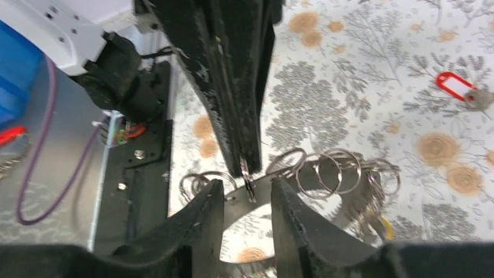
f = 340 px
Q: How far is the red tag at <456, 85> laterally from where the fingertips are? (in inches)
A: 9.3 to the right
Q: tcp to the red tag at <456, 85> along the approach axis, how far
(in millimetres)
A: 217
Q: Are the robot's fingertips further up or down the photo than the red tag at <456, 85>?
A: down
